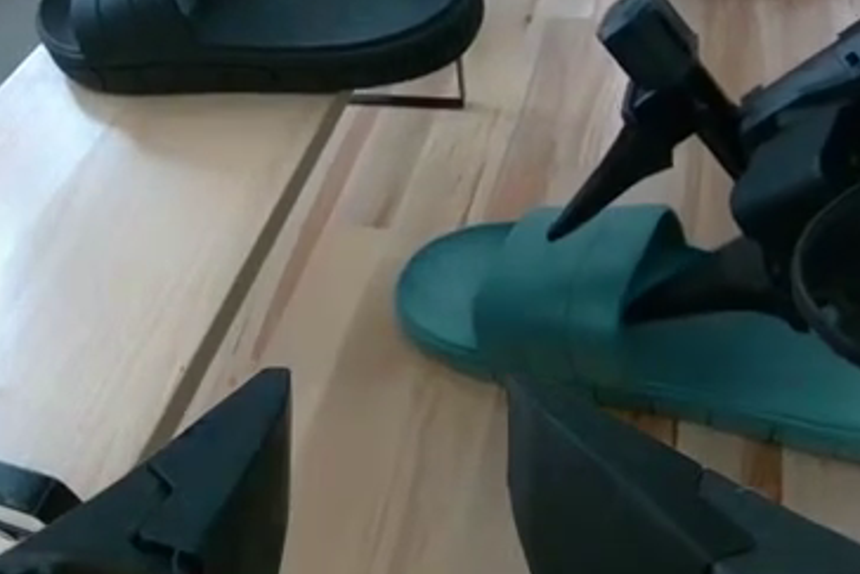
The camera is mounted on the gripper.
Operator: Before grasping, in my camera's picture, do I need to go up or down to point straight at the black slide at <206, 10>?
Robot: up
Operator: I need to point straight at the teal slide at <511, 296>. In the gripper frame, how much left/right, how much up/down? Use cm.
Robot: right: 7.4; down: 8.4
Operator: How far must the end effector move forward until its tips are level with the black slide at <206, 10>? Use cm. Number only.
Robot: 27.8
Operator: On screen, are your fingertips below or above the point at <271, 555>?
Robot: above
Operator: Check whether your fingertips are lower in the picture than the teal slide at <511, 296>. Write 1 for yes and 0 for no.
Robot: 1
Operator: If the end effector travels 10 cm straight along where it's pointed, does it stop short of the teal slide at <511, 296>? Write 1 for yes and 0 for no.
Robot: 1
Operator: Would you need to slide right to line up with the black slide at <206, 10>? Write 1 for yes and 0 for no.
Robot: 0
